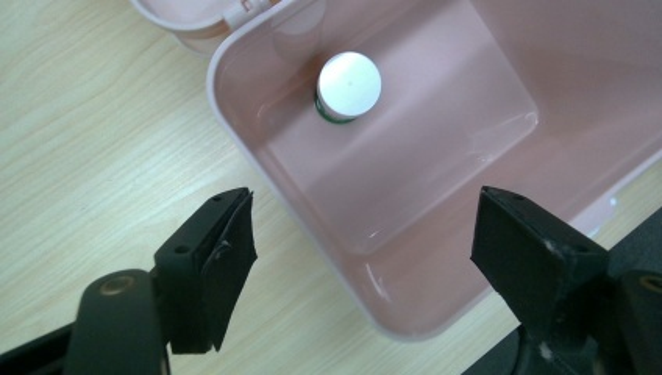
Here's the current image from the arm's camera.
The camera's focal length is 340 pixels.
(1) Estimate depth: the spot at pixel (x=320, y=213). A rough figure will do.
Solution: 27 cm
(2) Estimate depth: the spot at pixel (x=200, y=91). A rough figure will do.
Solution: 26 cm
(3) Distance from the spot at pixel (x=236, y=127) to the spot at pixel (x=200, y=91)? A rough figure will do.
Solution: 12 cm
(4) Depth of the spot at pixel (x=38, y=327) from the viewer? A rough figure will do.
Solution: 25 cm
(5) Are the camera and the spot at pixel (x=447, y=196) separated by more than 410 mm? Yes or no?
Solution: no
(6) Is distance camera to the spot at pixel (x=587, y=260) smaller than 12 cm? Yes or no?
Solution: yes
